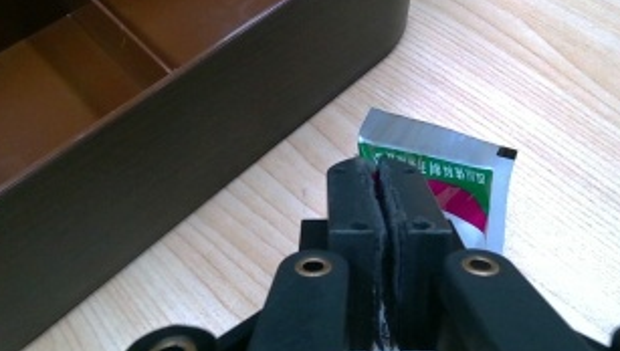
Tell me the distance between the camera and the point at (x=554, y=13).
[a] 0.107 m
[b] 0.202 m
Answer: [b] 0.202 m
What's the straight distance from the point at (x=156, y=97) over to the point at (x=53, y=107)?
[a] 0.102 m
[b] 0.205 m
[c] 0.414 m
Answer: [a] 0.102 m
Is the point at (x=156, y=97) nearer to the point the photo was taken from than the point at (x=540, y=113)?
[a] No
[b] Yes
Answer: [b] Yes
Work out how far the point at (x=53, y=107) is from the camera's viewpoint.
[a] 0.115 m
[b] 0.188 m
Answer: [b] 0.188 m
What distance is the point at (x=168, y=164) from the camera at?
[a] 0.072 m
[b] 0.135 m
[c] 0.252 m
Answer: [b] 0.135 m
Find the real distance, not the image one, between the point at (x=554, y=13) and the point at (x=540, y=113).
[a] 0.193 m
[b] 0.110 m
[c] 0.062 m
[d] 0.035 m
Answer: [c] 0.062 m
